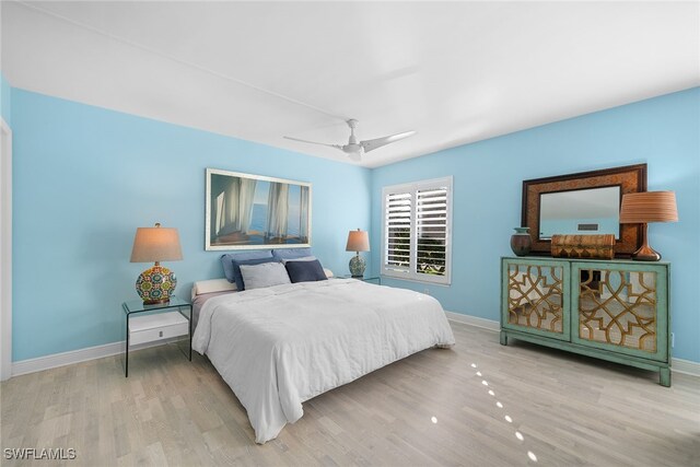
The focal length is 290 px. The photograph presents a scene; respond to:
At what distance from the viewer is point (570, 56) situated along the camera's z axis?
2182 millimetres

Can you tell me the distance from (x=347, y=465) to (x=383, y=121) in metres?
3.19

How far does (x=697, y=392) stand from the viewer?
2393mm

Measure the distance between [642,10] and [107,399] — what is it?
14.8 feet

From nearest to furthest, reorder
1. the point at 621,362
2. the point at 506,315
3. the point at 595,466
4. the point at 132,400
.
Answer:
the point at 595,466 < the point at 132,400 < the point at 621,362 < the point at 506,315

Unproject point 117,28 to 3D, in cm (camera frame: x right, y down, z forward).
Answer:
(-152, -134, 191)

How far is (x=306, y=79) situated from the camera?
8.23 ft

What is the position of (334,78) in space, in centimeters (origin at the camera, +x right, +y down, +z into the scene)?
(-14, -132, 249)

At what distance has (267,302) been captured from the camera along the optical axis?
2.83 metres

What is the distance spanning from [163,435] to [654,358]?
3.89m

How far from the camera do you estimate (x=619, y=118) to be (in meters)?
3.04

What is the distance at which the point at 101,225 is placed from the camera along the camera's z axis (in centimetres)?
306

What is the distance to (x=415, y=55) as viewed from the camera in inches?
85.5

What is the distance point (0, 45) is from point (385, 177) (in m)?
4.70

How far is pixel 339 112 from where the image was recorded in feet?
10.4

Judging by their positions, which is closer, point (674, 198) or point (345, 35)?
point (345, 35)

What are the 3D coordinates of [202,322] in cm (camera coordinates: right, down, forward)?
(-146, 88, 289)

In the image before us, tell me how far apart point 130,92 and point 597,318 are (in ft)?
16.2

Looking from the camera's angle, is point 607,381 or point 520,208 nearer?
point 607,381

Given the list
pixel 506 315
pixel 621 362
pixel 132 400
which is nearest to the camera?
pixel 132 400

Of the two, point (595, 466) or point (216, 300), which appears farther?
point (216, 300)

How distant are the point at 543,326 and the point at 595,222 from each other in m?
1.26

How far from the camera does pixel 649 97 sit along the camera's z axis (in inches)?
113
